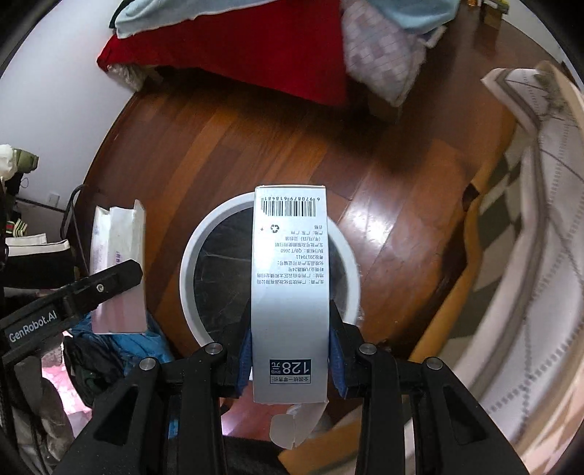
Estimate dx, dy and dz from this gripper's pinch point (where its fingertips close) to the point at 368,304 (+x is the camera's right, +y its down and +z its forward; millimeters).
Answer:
(184, 95, 376)

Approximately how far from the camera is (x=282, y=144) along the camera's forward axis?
0.631 meters

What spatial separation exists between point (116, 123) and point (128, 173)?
2.019ft

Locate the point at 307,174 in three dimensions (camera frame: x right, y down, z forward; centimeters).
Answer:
(4.6, -20.3, 59.4)

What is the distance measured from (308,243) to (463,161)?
2.118 ft

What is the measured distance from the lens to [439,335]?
232 millimetres

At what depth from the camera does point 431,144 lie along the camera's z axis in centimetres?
49.6

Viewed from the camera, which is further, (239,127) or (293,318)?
(239,127)

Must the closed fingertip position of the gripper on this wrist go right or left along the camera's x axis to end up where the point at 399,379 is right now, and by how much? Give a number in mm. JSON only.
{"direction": "right", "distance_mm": 37}

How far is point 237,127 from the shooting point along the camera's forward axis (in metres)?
0.697

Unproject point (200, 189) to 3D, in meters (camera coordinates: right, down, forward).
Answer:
(-0.304, -0.201, 0.701)

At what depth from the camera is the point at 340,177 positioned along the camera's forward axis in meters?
0.565

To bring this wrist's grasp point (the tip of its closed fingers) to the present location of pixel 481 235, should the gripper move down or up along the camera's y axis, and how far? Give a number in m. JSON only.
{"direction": "up", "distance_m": 0.059}

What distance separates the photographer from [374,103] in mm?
491

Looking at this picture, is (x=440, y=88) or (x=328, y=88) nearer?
(x=328, y=88)

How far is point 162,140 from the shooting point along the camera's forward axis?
2.718 feet

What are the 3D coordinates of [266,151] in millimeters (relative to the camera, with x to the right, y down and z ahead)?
(-73, -299, 644)

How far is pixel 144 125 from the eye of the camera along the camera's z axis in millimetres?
920

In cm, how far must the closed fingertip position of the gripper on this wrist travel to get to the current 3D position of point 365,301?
42.7

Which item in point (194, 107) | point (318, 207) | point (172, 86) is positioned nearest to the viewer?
point (318, 207)

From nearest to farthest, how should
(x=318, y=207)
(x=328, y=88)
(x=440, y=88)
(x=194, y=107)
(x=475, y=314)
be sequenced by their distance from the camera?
(x=318, y=207) → (x=475, y=314) → (x=328, y=88) → (x=440, y=88) → (x=194, y=107)

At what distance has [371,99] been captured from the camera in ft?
1.581

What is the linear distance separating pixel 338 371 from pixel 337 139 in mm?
630

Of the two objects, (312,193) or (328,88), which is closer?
(312,193)

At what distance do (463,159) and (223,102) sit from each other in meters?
0.873

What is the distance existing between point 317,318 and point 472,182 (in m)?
0.556

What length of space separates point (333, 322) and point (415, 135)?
643 mm
